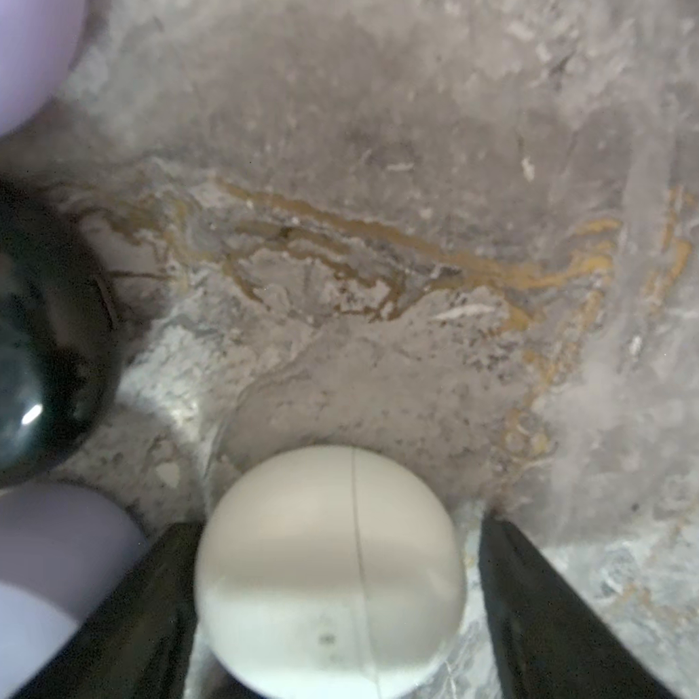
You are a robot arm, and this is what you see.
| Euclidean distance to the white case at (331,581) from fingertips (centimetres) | 2.4 |
